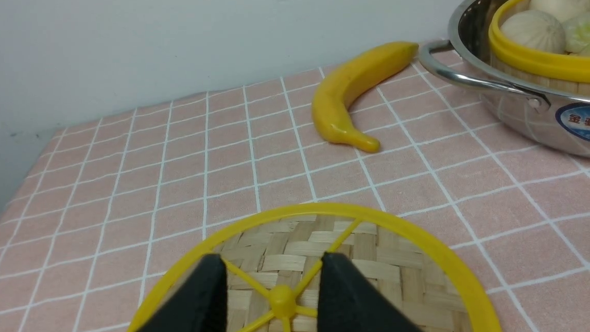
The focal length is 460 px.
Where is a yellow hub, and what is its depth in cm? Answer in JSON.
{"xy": [282, 295], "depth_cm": 25.9}
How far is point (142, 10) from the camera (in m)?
0.48
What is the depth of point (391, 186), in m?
0.35
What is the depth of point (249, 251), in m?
0.31
